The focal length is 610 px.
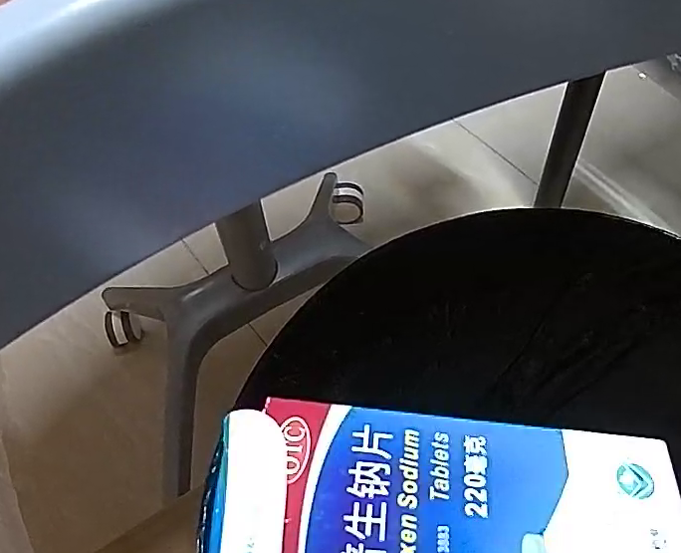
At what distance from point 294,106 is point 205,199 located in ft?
0.053

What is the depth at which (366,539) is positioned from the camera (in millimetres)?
82

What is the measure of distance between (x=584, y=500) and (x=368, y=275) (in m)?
0.121

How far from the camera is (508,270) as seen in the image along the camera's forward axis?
0.212 meters

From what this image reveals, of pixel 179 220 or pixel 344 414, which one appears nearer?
pixel 179 220

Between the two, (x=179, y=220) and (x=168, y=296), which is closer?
(x=179, y=220)

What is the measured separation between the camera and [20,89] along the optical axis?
5.3 centimetres

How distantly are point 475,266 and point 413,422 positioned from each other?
0.120 metres

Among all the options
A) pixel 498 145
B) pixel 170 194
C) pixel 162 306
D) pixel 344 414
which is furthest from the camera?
pixel 498 145

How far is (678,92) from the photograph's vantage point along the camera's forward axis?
510mm

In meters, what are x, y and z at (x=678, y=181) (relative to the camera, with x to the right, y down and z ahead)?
(0.675, -0.226, 1.114)

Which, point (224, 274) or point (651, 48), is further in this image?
point (224, 274)

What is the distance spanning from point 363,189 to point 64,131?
1.081 m

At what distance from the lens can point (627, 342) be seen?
208 mm

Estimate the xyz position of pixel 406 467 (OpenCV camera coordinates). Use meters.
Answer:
(0.010, 0.030, 0.091)

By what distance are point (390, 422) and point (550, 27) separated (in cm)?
6.8

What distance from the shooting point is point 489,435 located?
0.097 m

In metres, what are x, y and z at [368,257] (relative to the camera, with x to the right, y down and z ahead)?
(0.009, -0.006, 0.200)

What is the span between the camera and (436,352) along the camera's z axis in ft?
0.675

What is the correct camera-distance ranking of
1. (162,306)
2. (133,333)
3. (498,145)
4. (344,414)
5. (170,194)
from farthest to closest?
(498,145)
(133,333)
(162,306)
(344,414)
(170,194)

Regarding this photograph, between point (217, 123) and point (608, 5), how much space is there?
0.063m

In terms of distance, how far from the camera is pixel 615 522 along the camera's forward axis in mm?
84

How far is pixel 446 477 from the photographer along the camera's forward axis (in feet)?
0.296
